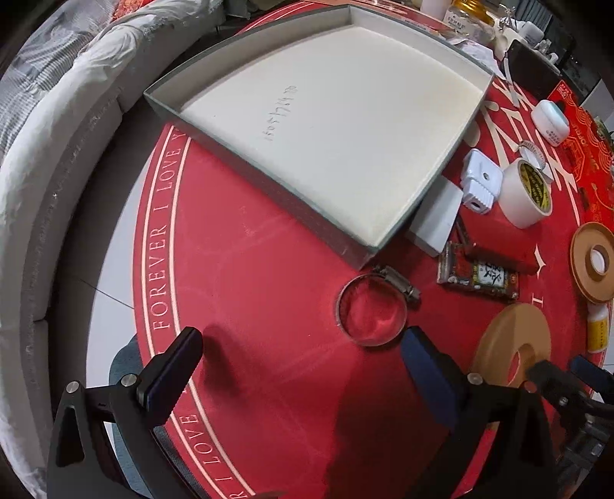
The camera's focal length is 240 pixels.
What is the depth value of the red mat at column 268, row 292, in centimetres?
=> roughly 11.9 centimetres
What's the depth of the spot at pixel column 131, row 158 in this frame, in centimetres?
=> roughly 65.5 centimetres
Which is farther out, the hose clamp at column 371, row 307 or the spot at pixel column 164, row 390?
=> the hose clamp at column 371, row 307
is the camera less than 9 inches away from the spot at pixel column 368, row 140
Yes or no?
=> yes
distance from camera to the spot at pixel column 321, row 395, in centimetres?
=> roughly 10.7 centimetres
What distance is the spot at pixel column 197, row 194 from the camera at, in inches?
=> roughly 5.3 inches
